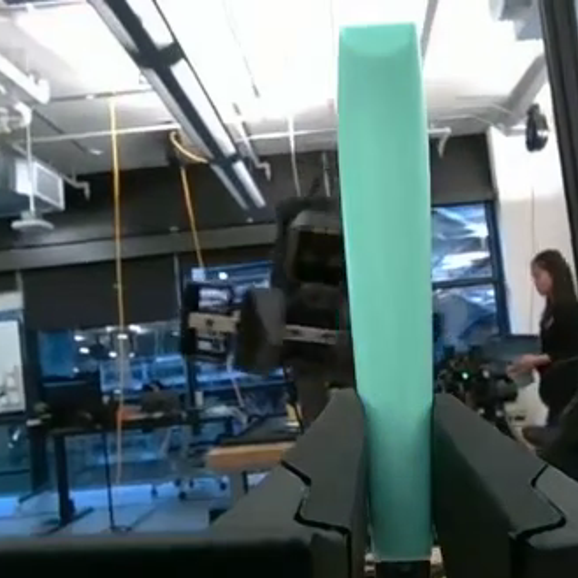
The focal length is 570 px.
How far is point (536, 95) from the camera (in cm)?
428.3
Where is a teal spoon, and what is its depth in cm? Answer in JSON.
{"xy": [382, 264], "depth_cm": 9.1}
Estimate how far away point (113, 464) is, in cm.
444.1
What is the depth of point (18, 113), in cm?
382.2
